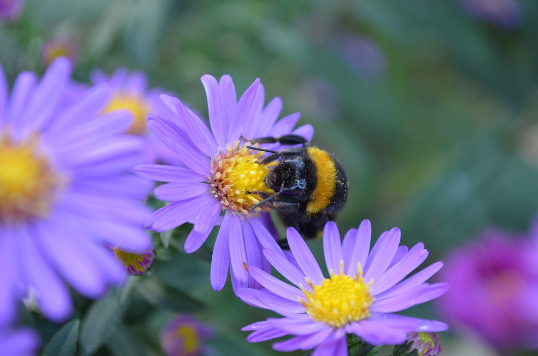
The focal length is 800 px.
Which of these is closer to the viewer: the bumblebee or the purple petal at column 43, row 280? Return JSON.
Answer: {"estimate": "purple petal"}
Tell me the distance from the camera to the purple aster flower at column 219, row 175. (Unit: millimetres) Return JSON.
Answer: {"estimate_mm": 119}
Between the flower disc florets at column 238, row 179 and the surface at column 55, row 88, which is nearer the lens? Return JSON.
Answer: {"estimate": "surface at column 55, row 88"}
What is the distance between the purple petal at column 43, row 280 and the purple aster flower at column 219, row 175, measured point to point? (Unit: millimetres) Return JSON.
Answer: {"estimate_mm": 37}
distance camera the surface at column 114, row 177
(Unit: millimetres) Return JSON.
Answer: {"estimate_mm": 97}
